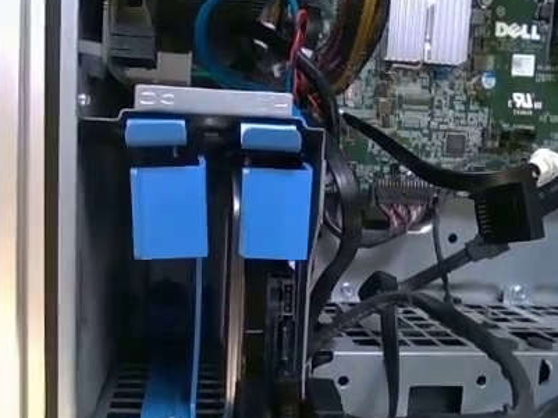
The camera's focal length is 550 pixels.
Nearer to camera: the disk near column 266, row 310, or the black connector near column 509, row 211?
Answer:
the black connector
